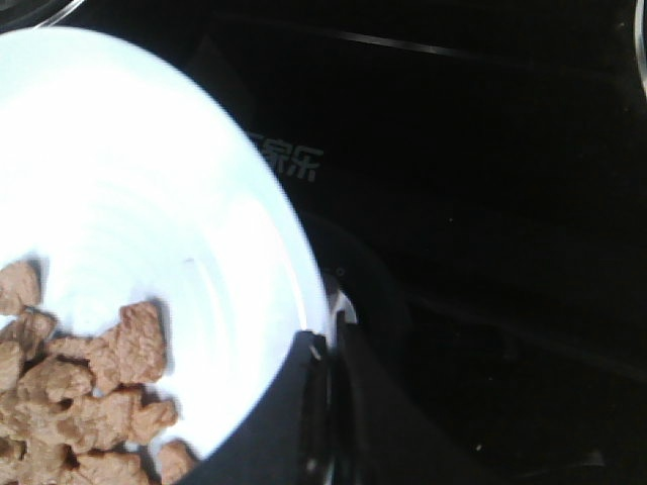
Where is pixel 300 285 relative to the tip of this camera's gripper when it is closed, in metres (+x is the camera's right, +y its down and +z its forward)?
(-0.008, -0.018, 0.006)

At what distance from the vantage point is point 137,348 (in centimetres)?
14.8

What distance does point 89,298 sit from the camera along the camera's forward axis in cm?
16.0

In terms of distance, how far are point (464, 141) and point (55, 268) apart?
0.520 ft

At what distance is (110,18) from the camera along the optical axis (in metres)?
0.28

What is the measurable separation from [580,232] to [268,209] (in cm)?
12.4

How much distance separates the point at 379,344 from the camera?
0.19m

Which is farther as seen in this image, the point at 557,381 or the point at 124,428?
the point at 557,381

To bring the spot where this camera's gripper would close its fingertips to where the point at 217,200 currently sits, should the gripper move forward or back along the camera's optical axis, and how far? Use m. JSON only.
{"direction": "forward", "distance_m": 0.020}

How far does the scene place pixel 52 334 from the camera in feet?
0.53

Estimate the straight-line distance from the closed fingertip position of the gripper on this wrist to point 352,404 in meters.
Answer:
0.04

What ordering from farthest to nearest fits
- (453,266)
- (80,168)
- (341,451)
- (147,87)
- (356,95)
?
(356,95)
(453,266)
(80,168)
(147,87)
(341,451)

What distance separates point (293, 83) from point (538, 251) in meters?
0.13

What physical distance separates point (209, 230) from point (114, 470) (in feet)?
0.24

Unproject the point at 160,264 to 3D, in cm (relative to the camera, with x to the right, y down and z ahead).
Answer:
(-4.9, 1.0, 15.3)

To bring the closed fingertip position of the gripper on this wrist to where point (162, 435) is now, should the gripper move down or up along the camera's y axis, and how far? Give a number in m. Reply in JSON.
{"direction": "down", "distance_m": 0.029}

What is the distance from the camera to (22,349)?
0.16 m

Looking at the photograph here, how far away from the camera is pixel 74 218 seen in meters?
0.16

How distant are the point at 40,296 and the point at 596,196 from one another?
199 mm

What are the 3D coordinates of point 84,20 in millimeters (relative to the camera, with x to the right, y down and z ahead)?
(-131, -117, 280)

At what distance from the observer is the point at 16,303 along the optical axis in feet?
0.54

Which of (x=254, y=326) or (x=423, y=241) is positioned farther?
(x=423, y=241)

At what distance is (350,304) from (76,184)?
0.10 metres

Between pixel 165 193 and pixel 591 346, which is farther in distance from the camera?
pixel 591 346

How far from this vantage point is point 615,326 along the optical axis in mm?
175

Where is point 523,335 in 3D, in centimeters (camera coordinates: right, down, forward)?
(7.4, 3.8, 18.2)

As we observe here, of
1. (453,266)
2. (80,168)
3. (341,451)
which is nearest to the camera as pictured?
(341,451)
